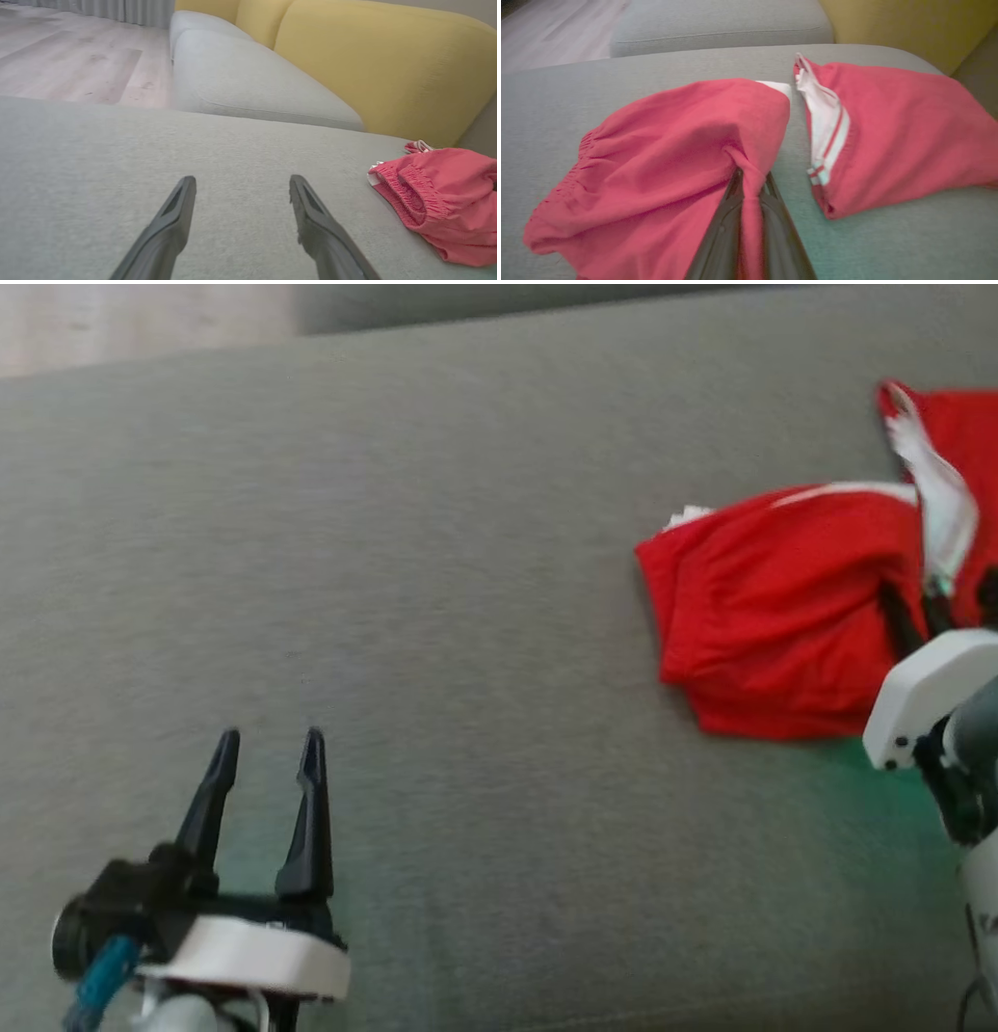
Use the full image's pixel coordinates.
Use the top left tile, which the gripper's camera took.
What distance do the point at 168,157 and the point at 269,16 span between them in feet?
5.542

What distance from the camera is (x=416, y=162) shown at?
0.288m

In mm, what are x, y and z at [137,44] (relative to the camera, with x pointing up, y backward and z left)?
(893, -2247, 1039)

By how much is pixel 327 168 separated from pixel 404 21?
685 millimetres

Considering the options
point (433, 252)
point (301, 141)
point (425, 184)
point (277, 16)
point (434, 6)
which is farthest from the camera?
point (277, 16)

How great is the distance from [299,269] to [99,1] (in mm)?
3813

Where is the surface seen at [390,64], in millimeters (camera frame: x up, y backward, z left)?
(229, -746, -433)

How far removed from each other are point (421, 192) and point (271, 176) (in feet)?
0.536

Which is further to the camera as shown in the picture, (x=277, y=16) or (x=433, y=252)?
(x=277, y=16)

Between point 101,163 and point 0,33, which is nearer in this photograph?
point 101,163

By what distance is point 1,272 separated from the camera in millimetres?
128

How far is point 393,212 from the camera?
0.275m

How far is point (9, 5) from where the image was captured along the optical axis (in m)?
2.589

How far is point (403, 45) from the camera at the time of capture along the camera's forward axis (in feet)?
2.356

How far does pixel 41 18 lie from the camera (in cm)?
231.5

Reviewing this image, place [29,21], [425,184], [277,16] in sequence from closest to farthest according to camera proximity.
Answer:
[425,184]
[277,16]
[29,21]

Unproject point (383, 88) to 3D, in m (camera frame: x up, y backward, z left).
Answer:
(0.160, -0.757, -0.419)

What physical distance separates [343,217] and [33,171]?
0.305 meters

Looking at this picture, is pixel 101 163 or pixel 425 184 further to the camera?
pixel 425 184

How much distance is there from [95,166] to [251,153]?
17.8 centimetres

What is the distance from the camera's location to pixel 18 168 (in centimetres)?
20.1

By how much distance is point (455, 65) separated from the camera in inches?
24.69

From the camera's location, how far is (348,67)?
916 millimetres
